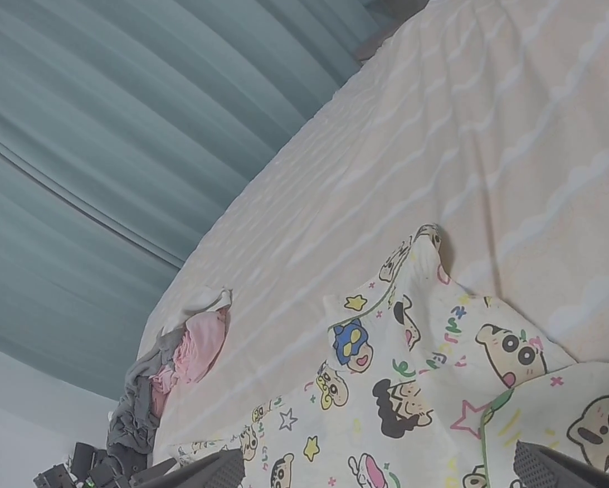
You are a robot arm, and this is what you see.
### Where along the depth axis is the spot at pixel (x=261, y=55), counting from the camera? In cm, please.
The depth is 119.3 cm.

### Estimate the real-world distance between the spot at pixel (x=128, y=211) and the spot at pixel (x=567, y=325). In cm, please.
Around 171.1 cm.

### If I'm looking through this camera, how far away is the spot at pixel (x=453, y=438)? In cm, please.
About 12.1 cm.

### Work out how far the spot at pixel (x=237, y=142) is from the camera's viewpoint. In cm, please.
About 136.5 cm from the camera.

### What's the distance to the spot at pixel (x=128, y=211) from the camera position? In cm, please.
Roughly 144.1 cm.

